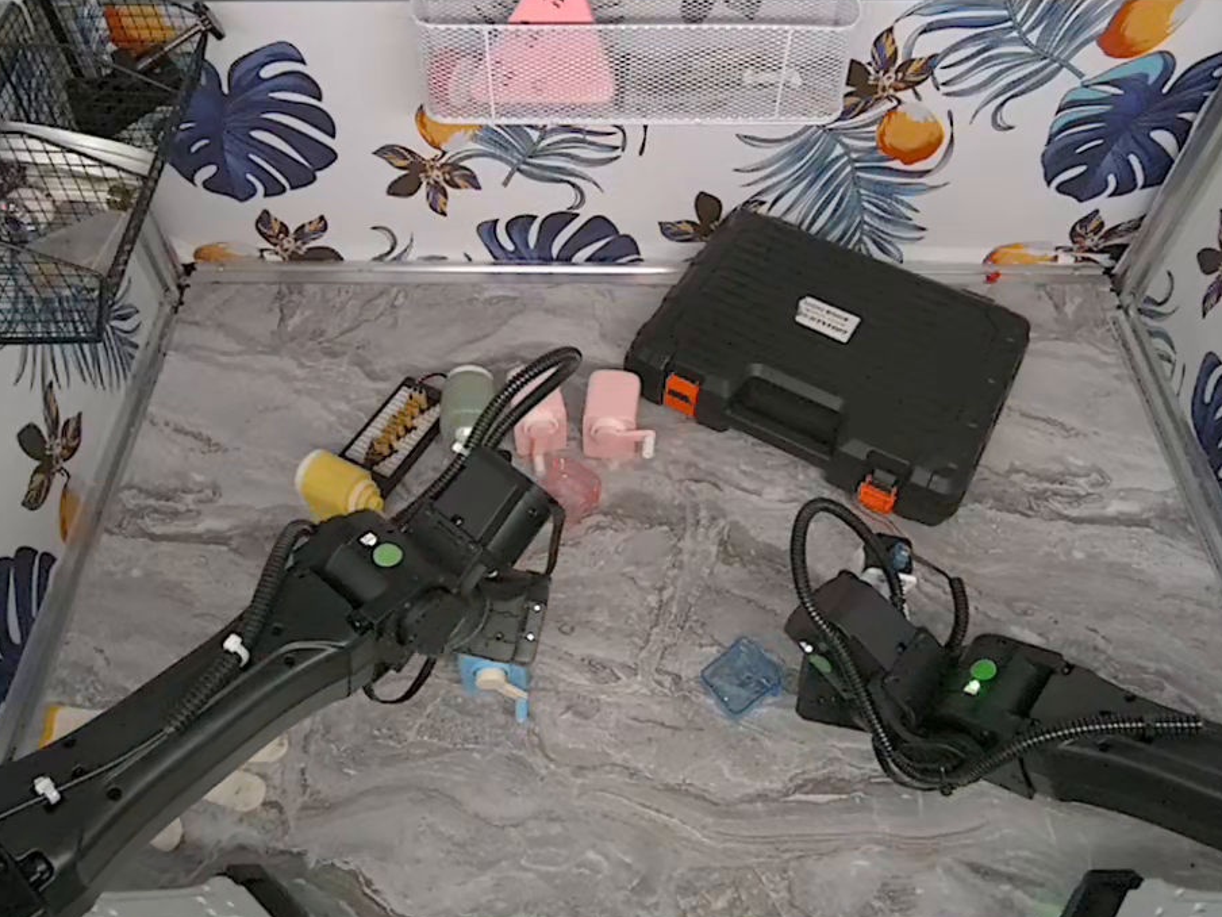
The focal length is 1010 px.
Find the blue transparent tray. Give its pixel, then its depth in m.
(740, 674), 0.922 m
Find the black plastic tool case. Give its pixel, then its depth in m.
(927, 380), 1.049 m
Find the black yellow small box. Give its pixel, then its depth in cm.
(392, 426), 108.0 cm
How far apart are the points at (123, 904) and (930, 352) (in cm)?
87.9
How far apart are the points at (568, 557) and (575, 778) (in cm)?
21.2
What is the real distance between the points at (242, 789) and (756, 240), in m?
0.784
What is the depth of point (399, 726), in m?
0.889
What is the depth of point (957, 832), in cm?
84.0
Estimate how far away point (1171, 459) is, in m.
1.099
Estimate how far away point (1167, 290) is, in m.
1.213
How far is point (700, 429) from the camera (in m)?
1.089
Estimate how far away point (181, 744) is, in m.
0.457
